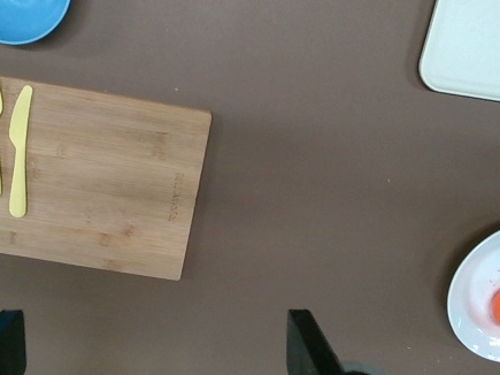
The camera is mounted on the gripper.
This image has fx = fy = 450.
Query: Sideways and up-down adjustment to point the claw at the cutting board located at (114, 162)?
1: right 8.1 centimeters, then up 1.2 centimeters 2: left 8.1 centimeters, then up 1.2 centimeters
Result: 2
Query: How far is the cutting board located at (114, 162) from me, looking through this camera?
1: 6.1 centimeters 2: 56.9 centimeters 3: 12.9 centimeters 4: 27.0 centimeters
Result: 2
